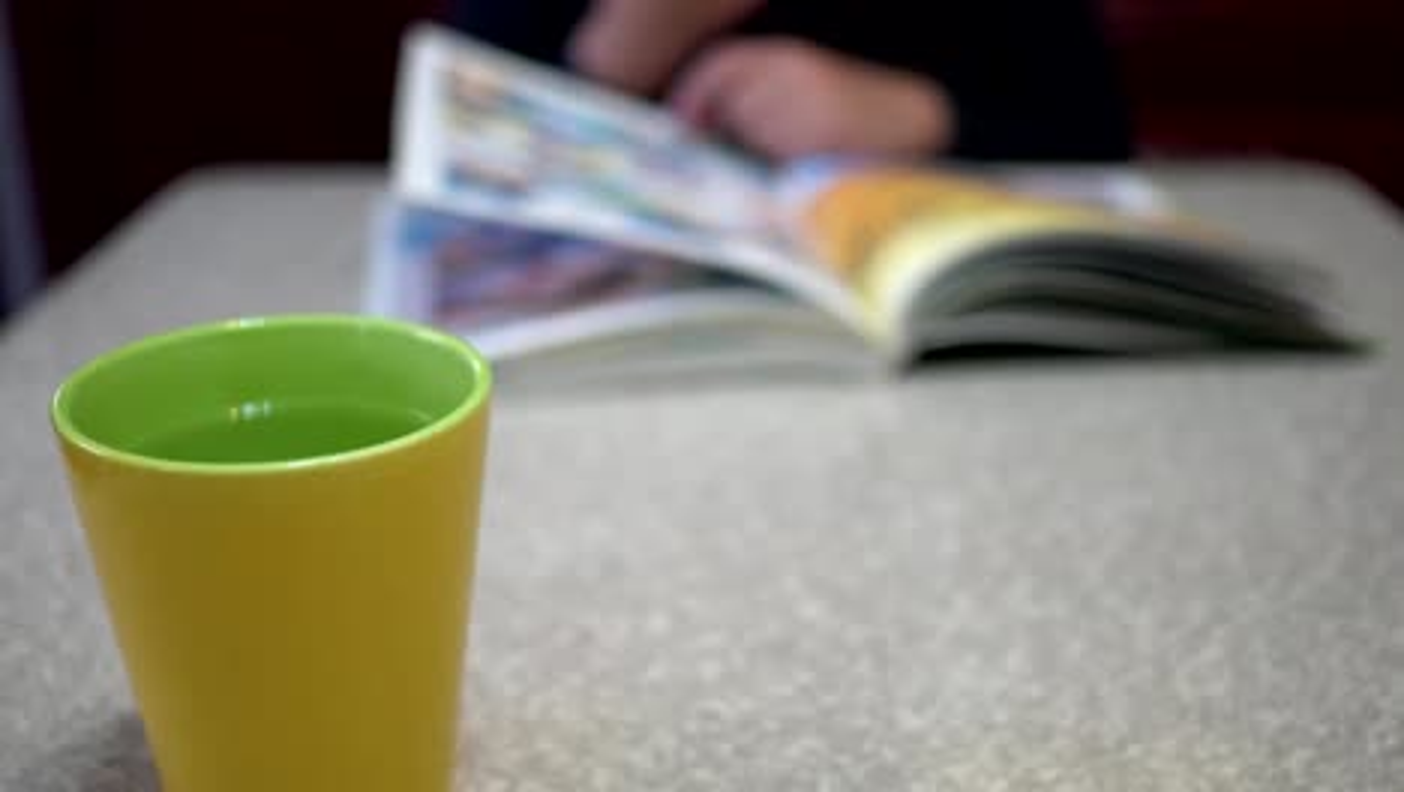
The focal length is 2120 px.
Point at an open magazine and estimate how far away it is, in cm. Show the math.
Pixel: (772, 241)
Edges: (385, 196), (1330, 322)
Apparent size = √((1330 - 385)² + (322 - 196)²) = 953 px
True size ≈ 40.0 cm
Distance from the camera = focal length × true size / apparent size = 2120 × 40.0 / 953 = 89.0 cm
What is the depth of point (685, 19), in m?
1.183
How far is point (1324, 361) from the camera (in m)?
0.877
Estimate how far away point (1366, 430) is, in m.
0.813
